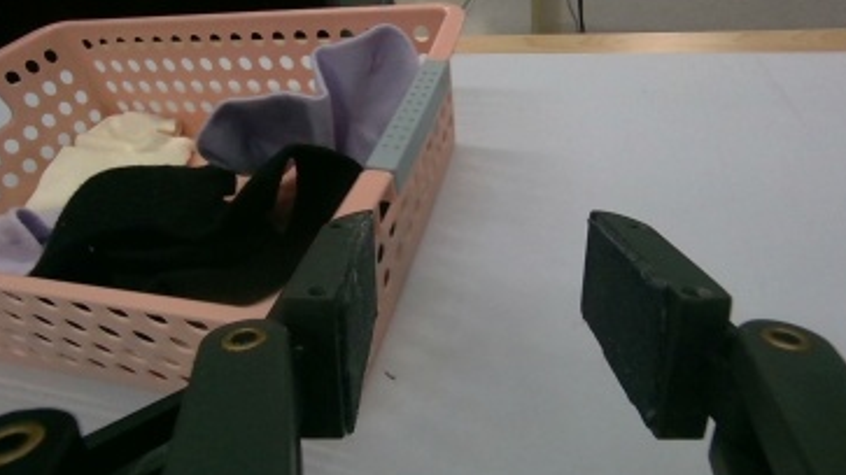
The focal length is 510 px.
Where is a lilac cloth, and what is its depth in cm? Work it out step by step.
Location: (280, 126)
Opposite edges: (229, 169), (419, 60)
Size in pixels = sqrt((419 - 229)^2 + (169 - 60)^2) = 219 px
Actual size ≈ 11.2 cm
Depth = focal length * actual size / size in pixels = 510 * 11.2 / 219 = 26.1 cm
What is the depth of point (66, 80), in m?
0.347
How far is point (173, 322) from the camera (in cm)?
16.5
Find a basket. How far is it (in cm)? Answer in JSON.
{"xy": [87, 68], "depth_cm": 35.5}
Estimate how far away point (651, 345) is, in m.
0.076
